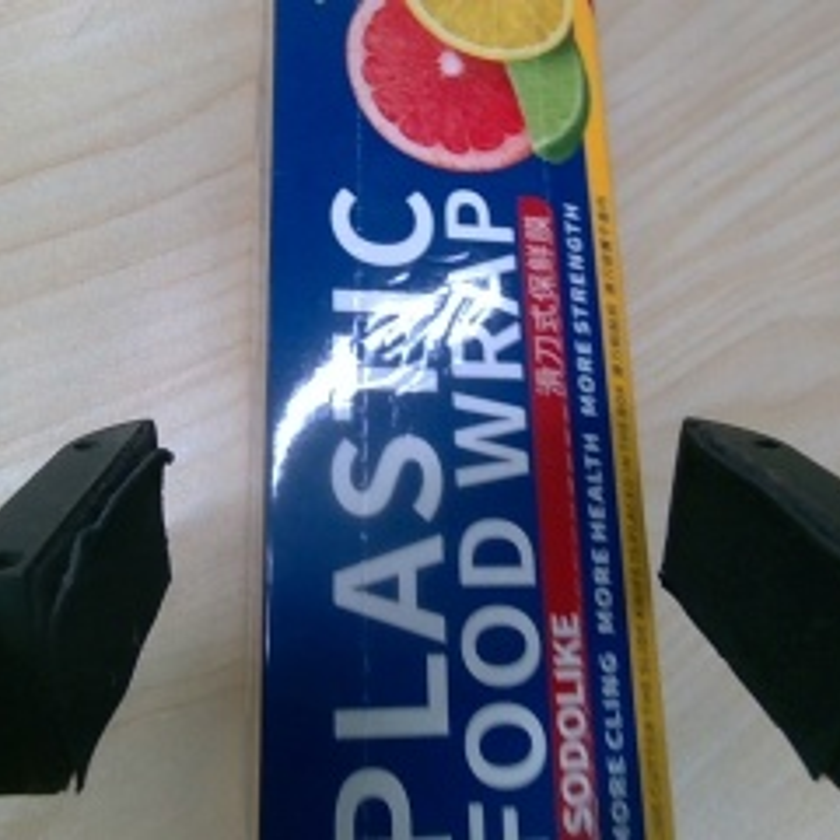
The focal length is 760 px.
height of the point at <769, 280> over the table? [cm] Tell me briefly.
The point at <769, 280> is 0.0 centimetres above the table.
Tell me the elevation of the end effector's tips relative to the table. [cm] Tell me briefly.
The tool tip's height over the table is 3.6 centimetres.
